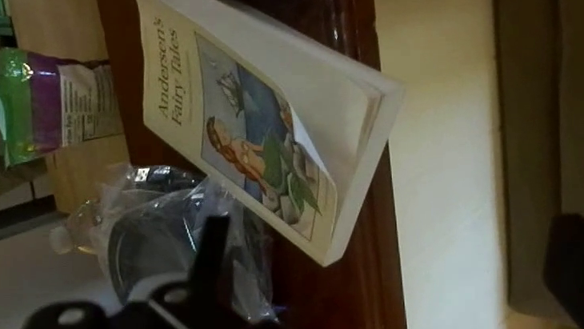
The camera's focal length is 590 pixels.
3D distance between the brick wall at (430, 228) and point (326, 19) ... can't see any brick wall
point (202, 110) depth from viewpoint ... 40 cm
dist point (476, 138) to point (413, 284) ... 19 cm
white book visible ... yep
